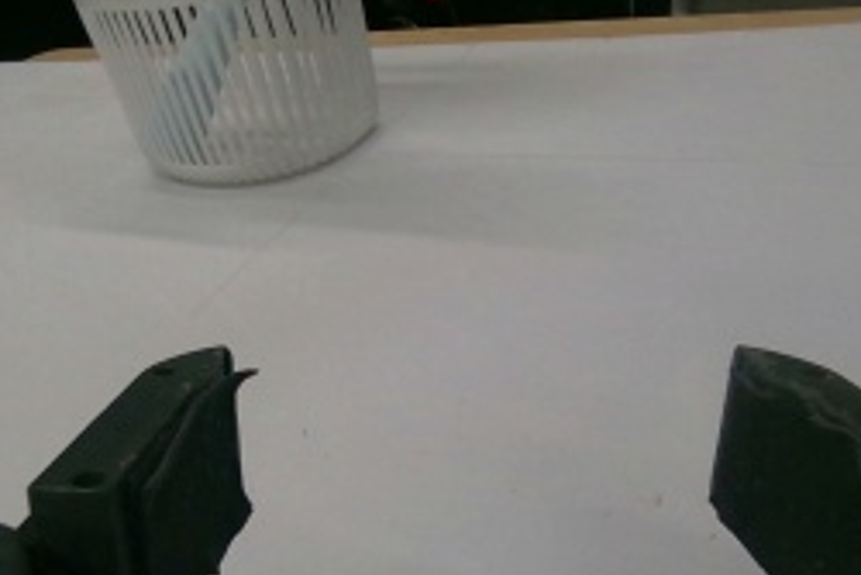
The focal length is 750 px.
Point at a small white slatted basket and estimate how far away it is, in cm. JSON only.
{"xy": [229, 43], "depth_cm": 30.1}
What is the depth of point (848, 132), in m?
0.287
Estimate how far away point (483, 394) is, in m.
0.211
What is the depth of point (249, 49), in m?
0.305
